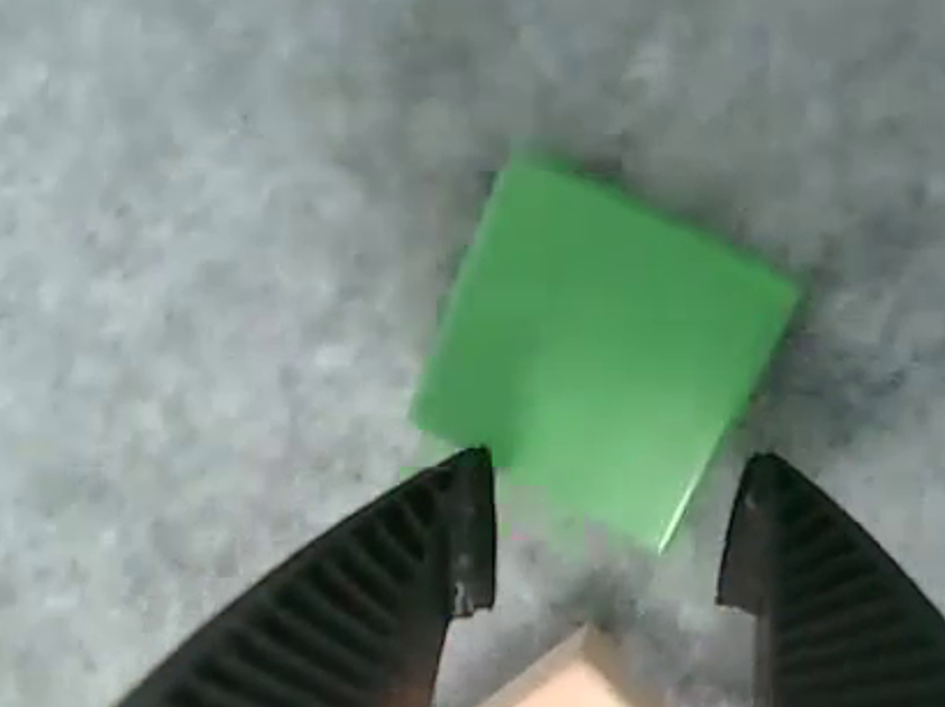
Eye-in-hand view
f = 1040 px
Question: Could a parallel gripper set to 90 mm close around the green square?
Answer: yep

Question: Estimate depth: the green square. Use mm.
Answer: about 122 mm

